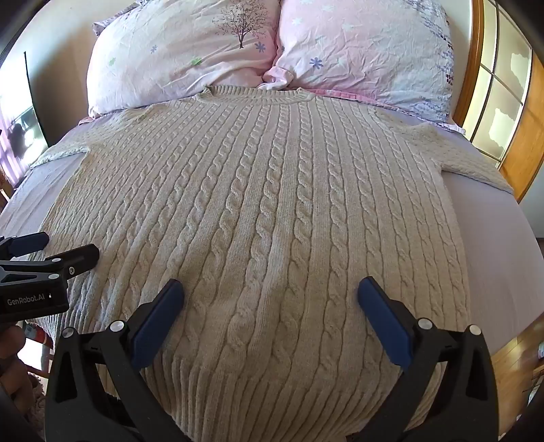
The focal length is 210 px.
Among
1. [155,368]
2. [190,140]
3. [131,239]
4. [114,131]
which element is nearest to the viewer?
[155,368]

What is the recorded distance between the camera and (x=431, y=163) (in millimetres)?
190

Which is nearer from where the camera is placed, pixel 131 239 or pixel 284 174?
pixel 131 239

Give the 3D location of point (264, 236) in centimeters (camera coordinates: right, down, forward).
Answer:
(-0.5, 0.8, 12.8)

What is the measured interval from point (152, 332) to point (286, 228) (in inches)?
3.80

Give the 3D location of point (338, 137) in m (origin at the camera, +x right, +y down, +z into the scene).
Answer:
(0.074, -0.097, 0.214)

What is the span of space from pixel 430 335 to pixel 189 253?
0.13m

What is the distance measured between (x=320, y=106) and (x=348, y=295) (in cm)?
28.5

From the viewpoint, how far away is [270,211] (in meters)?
0.14

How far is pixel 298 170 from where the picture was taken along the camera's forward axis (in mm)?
171

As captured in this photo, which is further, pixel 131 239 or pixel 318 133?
pixel 318 133

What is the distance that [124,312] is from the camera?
0.304 feet

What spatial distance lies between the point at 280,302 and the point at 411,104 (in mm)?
444

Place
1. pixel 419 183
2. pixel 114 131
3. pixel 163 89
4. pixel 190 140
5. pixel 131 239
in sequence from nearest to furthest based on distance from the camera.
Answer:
pixel 131 239
pixel 419 183
pixel 190 140
pixel 114 131
pixel 163 89

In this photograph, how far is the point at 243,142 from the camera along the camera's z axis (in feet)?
0.67

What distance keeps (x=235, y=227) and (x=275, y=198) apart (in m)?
0.04

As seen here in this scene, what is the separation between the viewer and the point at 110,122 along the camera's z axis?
331 millimetres

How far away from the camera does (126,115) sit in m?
0.32

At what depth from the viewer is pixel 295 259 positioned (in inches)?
4.65

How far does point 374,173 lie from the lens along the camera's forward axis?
0.559ft

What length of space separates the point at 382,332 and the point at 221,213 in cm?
12.0

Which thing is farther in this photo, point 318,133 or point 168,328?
point 318,133

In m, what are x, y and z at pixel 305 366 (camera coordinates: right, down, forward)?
(0.015, 0.068, 0.081)
